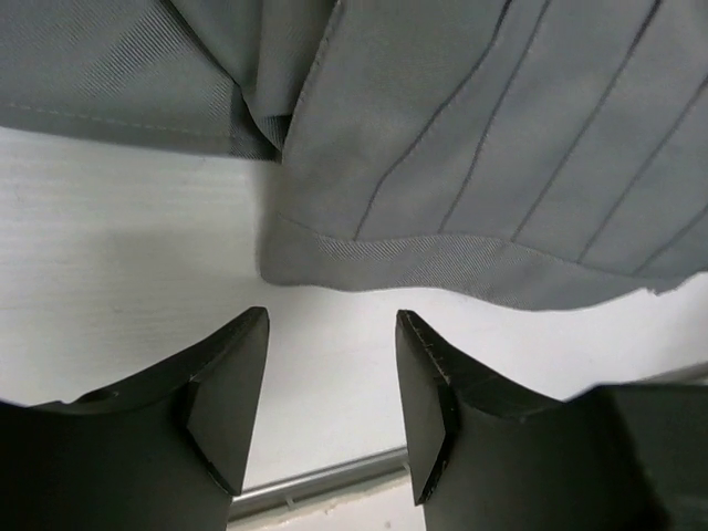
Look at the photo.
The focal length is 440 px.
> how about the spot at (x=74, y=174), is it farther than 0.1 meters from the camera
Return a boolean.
True
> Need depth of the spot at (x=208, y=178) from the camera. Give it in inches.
6.3 inches.
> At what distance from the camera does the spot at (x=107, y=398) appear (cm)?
7.3 centimeters.
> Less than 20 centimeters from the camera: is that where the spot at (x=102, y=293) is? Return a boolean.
True
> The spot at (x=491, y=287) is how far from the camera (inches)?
9.2 inches.
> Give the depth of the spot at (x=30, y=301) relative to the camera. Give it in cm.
15.4 centimeters.
